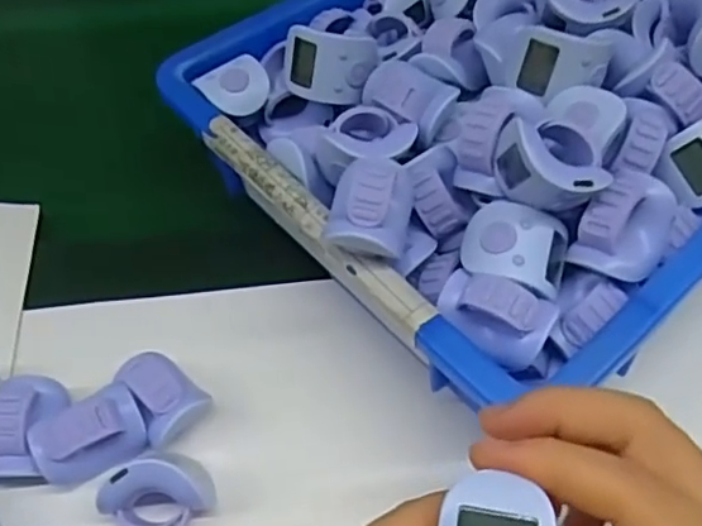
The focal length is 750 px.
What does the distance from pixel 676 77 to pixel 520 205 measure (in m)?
0.083

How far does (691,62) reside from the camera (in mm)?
316

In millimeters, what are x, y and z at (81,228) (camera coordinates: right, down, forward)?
(-539, -70, 1491)

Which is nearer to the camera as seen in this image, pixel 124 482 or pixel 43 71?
pixel 124 482

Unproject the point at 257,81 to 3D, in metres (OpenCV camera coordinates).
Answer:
(-0.044, -0.085, 0.350)

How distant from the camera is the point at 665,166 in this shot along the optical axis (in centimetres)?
29.7

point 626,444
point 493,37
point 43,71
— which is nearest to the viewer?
point 626,444

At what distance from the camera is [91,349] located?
0.448 metres

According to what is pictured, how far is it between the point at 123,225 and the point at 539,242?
135.1 cm

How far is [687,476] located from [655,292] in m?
0.074

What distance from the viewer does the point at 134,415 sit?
0.295 metres

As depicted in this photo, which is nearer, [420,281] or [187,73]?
[420,281]

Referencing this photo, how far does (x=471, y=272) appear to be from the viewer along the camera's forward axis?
28.0cm

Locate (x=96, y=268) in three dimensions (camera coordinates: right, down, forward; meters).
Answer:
(-0.516, 0.011, 1.511)

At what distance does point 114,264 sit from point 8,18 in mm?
498

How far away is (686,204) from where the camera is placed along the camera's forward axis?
29.6 cm

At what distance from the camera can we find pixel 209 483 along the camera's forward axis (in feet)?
0.975

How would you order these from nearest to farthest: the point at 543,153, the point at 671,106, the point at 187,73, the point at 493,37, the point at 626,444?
1. the point at 626,444
2. the point at 543,153
3. the point at 671,106
4. the point at 493,37
5. the point at 187,73

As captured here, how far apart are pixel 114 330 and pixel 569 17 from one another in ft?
1.017

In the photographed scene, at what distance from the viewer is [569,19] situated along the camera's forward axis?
319 mm

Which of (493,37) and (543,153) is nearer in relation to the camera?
(543,153)

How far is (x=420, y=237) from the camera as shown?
0.301 m

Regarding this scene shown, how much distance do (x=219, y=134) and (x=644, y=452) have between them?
213mm
